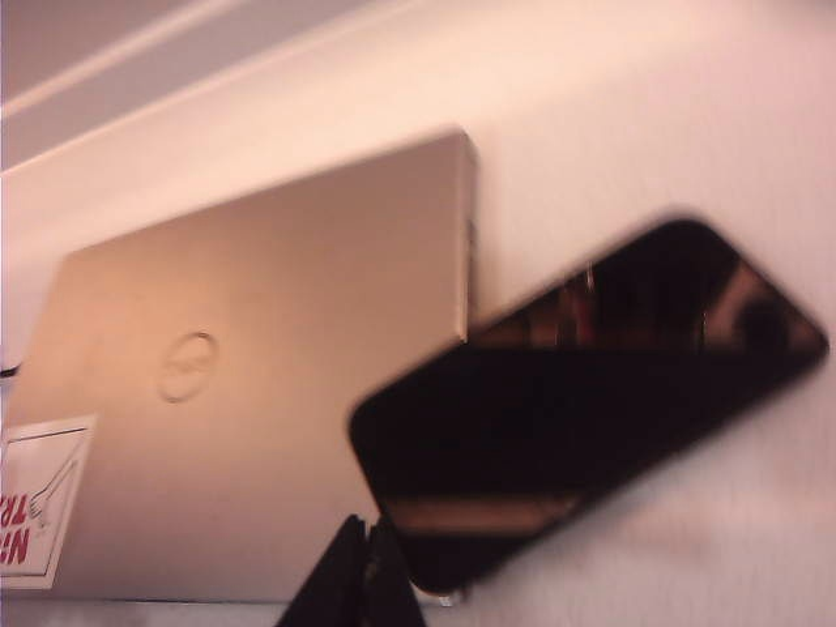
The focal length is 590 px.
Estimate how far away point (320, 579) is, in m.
0.083
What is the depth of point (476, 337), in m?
0.246
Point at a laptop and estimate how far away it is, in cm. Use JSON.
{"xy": [222, 333], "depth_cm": 32.3}
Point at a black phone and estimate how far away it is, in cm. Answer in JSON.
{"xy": [489, 447], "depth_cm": 22.2}
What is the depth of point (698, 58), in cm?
29.2
